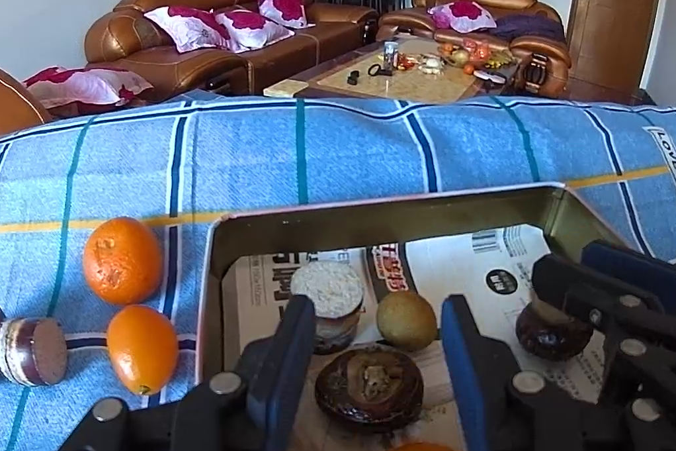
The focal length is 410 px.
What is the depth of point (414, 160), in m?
0.249
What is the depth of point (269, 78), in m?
2.076
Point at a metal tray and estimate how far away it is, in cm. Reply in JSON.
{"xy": [389, 207], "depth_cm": 20.8}
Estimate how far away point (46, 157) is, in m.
0.211
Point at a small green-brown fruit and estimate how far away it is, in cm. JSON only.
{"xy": [407, 321], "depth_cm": 17.1}
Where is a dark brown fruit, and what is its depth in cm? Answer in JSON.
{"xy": [368, 389], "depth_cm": 14.0}
